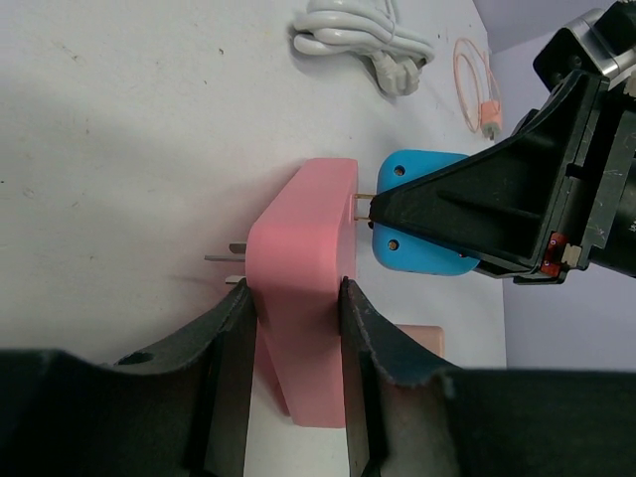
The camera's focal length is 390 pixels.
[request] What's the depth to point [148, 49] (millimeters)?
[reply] 167
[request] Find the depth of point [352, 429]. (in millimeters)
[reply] 93
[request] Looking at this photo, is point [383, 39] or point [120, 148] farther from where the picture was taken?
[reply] point [383, 39]
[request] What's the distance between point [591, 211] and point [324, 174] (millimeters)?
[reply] 122
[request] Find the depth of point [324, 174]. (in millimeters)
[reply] 193
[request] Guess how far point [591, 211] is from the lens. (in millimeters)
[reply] 171
